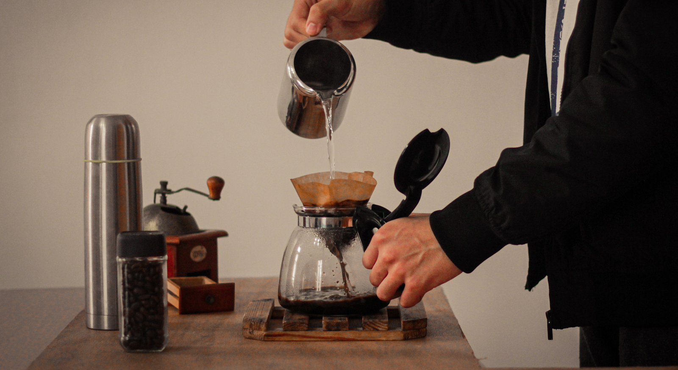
(1) Before I do anything, I need to know how wide the glass jar of coffee beans is. Answer in millimetres.
Solution: Approx. 53 millimetres.
(2) What's your best estimate of how long the stainless steel thermos is, in millimetres?
Solution: Approx. 266 millimetres.
(3) What is the longest dimension of the stainless steel pouring pitcher, in millimetres?
Solution: Approx. 137 millimetres.
(4) Estimate, in the real 3D scene, the distance from the glass coffee carafe at (325, 267) to the stainless steel thermos at (109, 208). Answer in millimetres.
Solution: Approx. 278 millimetres.
(5) Estimate how far from the lens the wooden trivet is. Answer in millimetres.
Solution: Approx. 976 millimetres.
(6) What does the stainless steel pouring pitcher measure across, in millimetres?
Solution: Approx. 91 millimetres.
(7) What's the actual width across the glass coffee carafe, in millimetres?
Solution: Approx. 137 millimetres.
(8) Order the glass jar of coffee beans and the antique coffee grinder by distance to the camera: which is closest?
Solution: The glass jar of coffee beans.
